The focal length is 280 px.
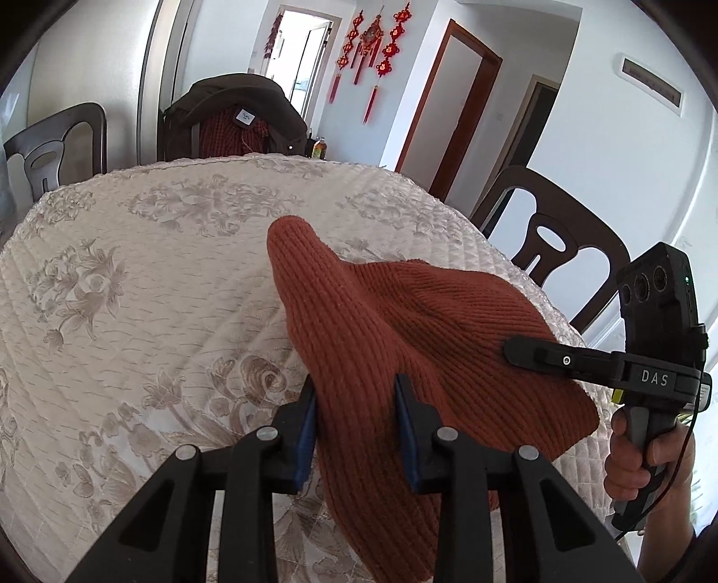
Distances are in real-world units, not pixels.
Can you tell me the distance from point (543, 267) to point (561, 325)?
0.231 metres

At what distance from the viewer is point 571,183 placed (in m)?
1.021

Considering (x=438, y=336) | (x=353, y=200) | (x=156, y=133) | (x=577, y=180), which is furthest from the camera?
(x=577, y=180)

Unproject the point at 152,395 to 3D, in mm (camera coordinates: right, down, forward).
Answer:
(-135, 58, 142)

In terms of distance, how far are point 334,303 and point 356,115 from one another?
2998 millimetres

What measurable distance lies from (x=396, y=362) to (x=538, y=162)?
1672mm

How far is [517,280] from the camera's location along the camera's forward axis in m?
0.412

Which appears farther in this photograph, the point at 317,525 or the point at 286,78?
the point at 286,78

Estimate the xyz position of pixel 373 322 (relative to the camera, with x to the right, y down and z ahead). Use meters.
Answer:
(0.008, 0.006, 0.124)

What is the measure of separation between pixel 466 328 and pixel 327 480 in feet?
0.381

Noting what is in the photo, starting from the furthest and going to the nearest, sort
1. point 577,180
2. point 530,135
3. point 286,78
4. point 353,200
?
point 286,78 → point 530,135 → point 577,180 → point 353,200

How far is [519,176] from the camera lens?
523 millimetres

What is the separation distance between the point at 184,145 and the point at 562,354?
123.9cm

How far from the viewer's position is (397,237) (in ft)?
1.274

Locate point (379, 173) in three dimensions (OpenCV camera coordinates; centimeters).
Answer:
(5.9, -32.6, 61.0)

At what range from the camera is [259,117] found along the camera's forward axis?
859 millimetres

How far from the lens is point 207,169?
1.373 ft

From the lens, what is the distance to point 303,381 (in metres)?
0.185

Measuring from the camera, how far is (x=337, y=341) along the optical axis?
0.371 ft

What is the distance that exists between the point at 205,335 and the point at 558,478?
0.222 meters

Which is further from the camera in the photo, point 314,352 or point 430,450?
point 314,352

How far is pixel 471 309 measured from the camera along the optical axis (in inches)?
6.81
